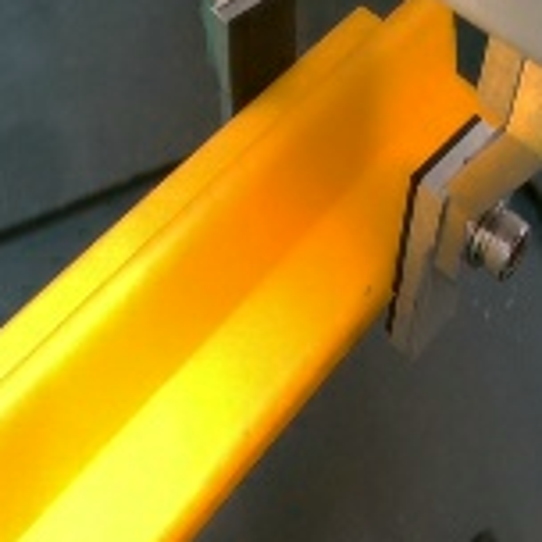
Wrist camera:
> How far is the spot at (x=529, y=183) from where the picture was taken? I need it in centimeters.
Approximately 29.9 cm
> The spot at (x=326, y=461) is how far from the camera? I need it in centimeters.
Approximately 23.3 cm
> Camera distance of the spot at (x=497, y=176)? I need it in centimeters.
Approximately 9.8 cm
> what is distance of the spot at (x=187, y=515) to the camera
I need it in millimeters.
Approximately 98 mm
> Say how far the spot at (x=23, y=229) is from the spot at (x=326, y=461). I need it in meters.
Approximately 0.182 m
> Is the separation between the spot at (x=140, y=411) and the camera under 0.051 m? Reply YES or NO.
NO
